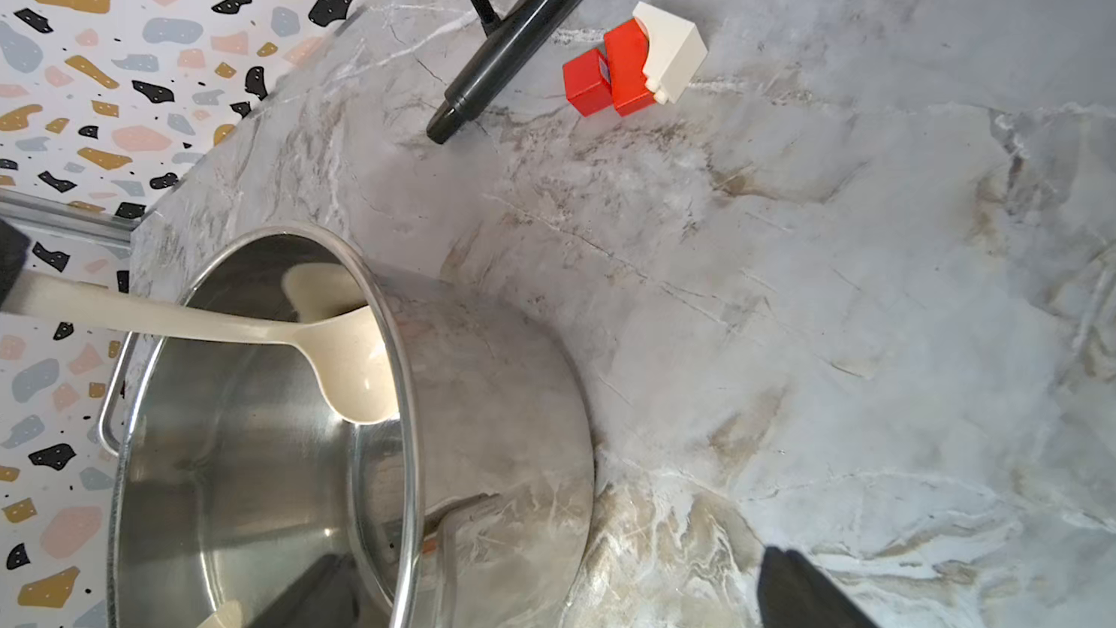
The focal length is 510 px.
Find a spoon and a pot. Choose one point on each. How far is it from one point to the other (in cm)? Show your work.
Spoon: at (341, 343), depth ≈ 31.7 cm
Pot: at (450, 493), depth ≈ 20.4 cm
Difference in the image plane ≈ 10.4 cm
Depth difference = 31.7 − 20.4 = 11.3 cm
Distance = √(difference in the image plane² + depth difference²) = √(10.4² + 11.3²) = 15.4 cm
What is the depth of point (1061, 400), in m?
0.226
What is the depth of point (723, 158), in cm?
32.2
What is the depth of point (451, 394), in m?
0.222
